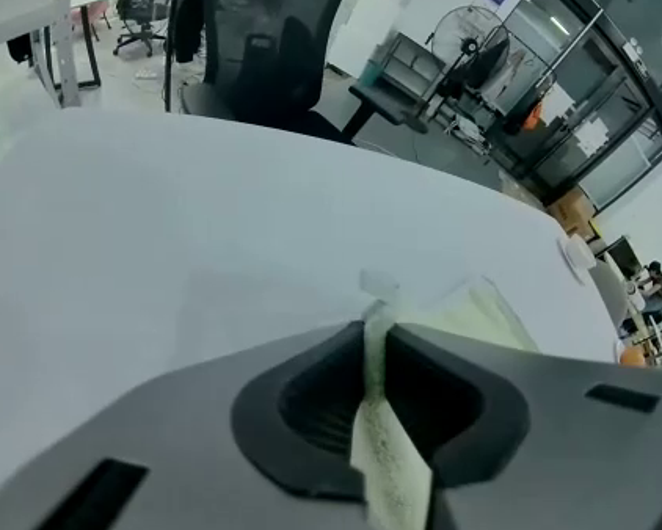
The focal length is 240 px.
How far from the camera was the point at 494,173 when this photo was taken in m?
2.434

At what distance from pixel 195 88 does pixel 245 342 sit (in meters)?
0.522

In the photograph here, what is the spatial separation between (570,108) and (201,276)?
4.016 meters

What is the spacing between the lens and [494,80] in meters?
1.733

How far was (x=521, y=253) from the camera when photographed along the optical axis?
0.333 meters

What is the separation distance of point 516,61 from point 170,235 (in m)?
3.350

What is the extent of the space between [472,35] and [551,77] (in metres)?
1.206

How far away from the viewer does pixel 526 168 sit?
2563mm

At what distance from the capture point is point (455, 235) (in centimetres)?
28.2

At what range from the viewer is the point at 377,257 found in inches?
8.70

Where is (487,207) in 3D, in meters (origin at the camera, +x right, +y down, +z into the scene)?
(0.279, -0.093, 0.357)

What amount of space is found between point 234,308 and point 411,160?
199.8cm

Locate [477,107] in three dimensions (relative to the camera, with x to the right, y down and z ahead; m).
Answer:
(1.900, -2.005, 2.245)

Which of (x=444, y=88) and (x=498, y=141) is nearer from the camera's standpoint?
(x=444, y=88)

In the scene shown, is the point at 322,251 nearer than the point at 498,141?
Yes

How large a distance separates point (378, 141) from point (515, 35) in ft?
7.648

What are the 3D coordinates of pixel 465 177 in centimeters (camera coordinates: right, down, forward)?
(134.8, -84.1, 201.6)

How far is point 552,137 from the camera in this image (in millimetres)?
2056

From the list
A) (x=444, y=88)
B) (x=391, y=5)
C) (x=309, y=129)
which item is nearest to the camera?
(x=309, y=129)

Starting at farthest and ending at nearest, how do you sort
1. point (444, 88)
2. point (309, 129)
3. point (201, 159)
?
point (444, 88) > point (309, 129) > point (201, 159)

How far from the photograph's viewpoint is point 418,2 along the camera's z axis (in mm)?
1458

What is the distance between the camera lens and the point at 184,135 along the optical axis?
19.7cm

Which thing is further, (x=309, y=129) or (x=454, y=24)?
(x=454, y=24)
